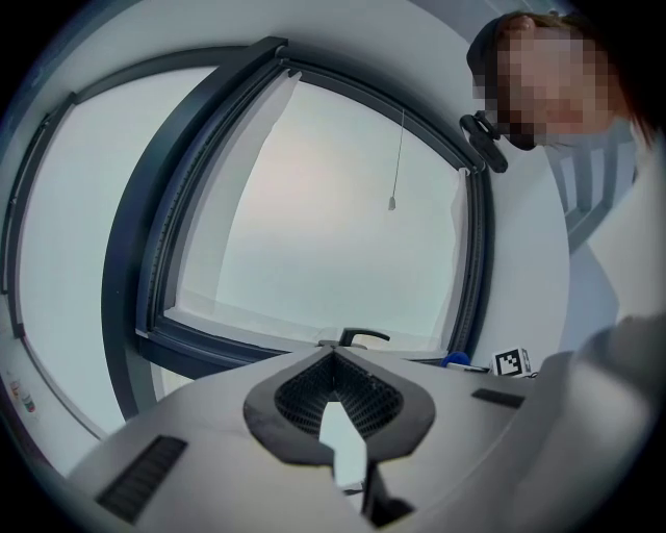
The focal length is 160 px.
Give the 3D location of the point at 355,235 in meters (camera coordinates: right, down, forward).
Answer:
(0.055, -0.075, 0.361)

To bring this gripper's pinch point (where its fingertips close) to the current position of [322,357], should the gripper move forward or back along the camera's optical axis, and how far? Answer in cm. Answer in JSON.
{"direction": "back", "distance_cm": 2.0}

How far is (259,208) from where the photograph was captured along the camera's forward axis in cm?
30.6

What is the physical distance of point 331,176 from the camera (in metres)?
0.345

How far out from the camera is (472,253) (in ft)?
1.395

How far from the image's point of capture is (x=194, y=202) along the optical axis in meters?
0.237

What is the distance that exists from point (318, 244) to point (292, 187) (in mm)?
140

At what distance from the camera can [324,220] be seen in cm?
34.2

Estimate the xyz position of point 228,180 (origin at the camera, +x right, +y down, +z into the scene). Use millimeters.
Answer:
(-227, -192, 283)

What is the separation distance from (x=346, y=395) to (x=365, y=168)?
1.481 feet

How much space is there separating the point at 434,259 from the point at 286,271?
42.2 cm

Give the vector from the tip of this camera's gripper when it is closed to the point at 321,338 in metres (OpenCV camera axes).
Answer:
(-0.033, 0.111, 0.234)

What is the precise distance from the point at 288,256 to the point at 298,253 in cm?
2.1

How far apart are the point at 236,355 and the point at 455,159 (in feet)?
2.883

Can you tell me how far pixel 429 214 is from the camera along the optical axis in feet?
1.389

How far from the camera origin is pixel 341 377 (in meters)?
0.090

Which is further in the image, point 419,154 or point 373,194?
point 419,154

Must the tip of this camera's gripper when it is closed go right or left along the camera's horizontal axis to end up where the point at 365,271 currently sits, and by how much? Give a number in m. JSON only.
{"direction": "right", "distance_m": 0.073}

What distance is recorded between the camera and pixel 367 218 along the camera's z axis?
36.9cm

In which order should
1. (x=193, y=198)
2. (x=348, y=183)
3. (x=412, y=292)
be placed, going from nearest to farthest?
(x=193, y=198) → (x=348, y=183) → (x=412, y=292)

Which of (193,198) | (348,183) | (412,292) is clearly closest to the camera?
(193,198)

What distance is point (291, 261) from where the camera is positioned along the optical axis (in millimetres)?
326

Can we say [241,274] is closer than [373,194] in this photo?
Yes

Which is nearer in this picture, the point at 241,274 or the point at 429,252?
the point at 241,274

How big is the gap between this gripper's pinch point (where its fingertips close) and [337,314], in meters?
0.250

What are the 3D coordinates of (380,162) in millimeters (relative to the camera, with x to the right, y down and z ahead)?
(134, -291, 378)

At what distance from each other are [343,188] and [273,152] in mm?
191
